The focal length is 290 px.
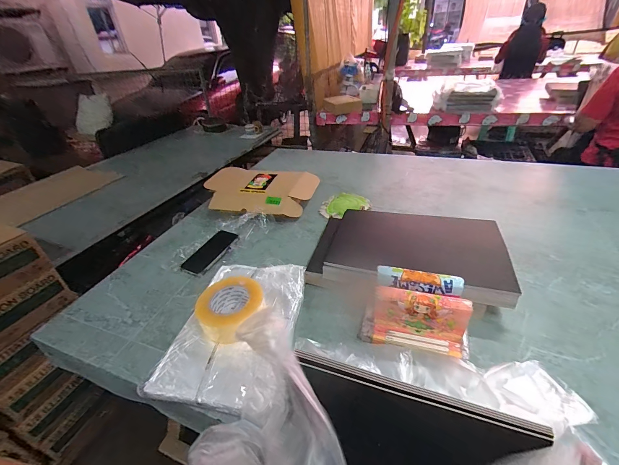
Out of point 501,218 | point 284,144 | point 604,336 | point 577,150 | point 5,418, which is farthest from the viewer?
point 284,144

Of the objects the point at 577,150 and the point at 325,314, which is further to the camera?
the point at 577,150

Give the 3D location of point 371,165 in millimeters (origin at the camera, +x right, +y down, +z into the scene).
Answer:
(281, -304, 1311)

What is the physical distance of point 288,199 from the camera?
3.012ft

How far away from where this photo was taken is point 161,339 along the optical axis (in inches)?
24.96

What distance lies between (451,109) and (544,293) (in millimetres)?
1649

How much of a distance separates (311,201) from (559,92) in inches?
79.91

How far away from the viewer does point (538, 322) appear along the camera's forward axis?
0.559 meters

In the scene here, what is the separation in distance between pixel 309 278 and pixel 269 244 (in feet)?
0.710

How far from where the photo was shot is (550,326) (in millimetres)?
551

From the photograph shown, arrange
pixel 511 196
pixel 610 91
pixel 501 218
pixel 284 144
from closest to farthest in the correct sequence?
pixel 501 218
pixel 511 196
pixel 610 91
pixel 284 144

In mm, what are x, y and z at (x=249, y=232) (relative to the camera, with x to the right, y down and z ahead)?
(-179, -1, 858)

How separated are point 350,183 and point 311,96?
1.421 meters

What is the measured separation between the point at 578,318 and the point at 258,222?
0.773 meters

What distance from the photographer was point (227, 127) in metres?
2.702

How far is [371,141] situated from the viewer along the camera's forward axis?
2.162 m

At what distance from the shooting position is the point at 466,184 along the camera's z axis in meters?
1.048

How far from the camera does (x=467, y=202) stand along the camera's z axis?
3.138 feet

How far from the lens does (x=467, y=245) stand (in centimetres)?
64.3

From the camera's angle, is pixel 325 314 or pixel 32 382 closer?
pixel 325 314

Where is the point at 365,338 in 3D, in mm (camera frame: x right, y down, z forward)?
(106, 201, 550)

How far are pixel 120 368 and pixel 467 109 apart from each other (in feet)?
7.171

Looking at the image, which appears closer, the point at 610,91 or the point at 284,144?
the point at 610,91
